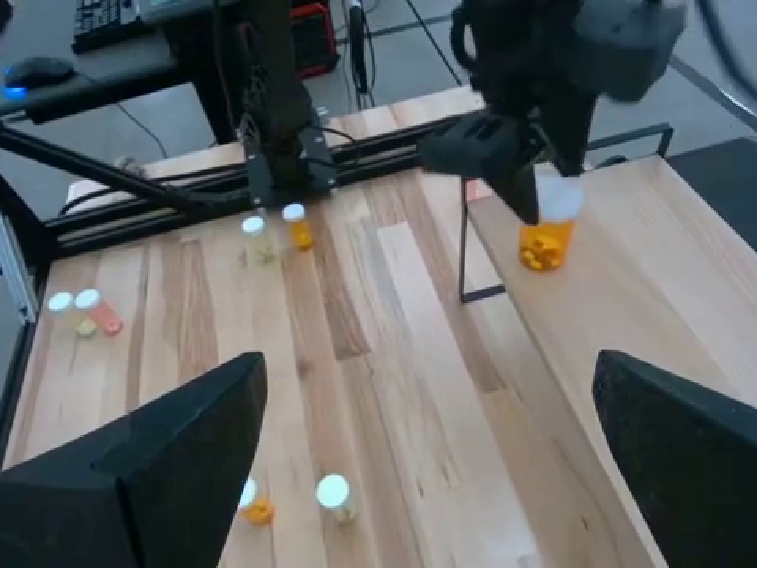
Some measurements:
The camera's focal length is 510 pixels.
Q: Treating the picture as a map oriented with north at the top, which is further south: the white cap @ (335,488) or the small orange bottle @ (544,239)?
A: the white cap
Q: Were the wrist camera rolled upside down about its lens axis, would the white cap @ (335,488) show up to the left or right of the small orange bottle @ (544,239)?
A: right
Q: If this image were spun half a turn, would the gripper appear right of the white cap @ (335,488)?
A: no
